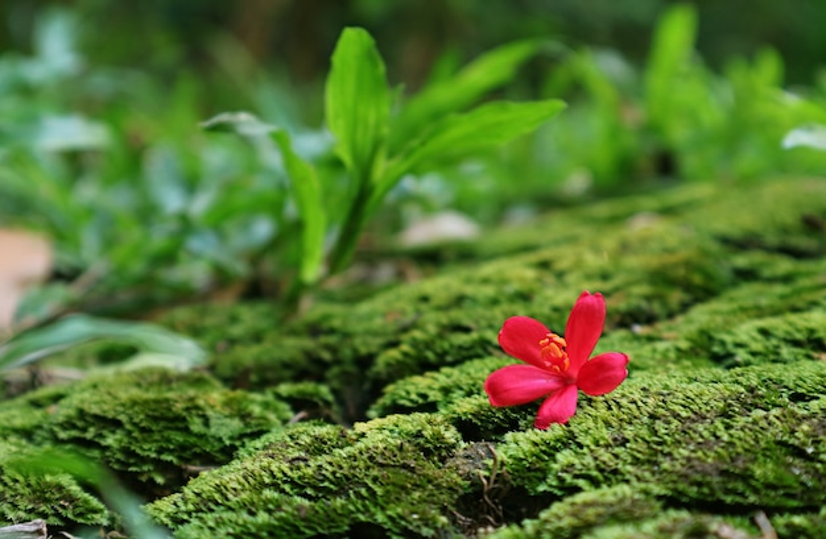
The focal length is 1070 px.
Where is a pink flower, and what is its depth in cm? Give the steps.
Position in the image: (556, 363)
Endpoints: (488, 397), (601, 334)
Apparent size = √((601 - 488)² + (397 - 334)²) = 129 px
True size ≈ 2.3 cm
Distance = focal length × true size / apparent size = 1070 × 2.3 / 129 = 19.1 cm
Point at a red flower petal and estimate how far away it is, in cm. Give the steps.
Position in the image: (520, 385)
Endpoints: (484, 389), (564, 380)
Apparent size = √((564 - 484)² + (389 - 380)²) = 81 px
True size ≈ 1.4 cm
Distance = focal length × true size / apparent size = 1070 × 1.4 / 81 = 18.5 cm
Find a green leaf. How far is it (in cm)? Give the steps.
Position in the image: (469, 136)
Endpoints: (376, 187), (562, 102)
Apparent size = √((562 - 376)² + (187 - 102)²) = 205 px
True size ≈ 4.6 cm
Distance = focal length × true size / apparent size = 1070 × 4.6 / 205 = 24.0 cm
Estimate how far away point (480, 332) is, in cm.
23.2
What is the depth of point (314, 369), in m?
0.237
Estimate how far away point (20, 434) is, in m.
0.208
